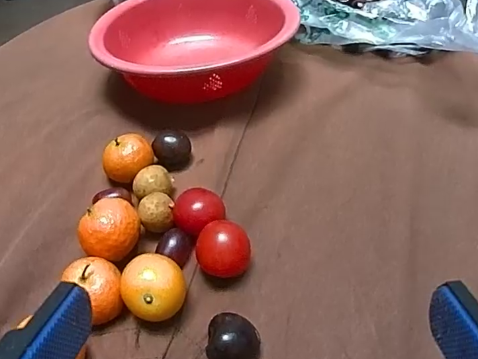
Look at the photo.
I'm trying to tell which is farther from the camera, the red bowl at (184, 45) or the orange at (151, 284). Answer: red bowl
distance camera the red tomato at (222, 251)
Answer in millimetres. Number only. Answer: 216
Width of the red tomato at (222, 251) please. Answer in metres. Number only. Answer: 0.030
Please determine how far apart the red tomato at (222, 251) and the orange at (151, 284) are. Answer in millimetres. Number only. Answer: 42
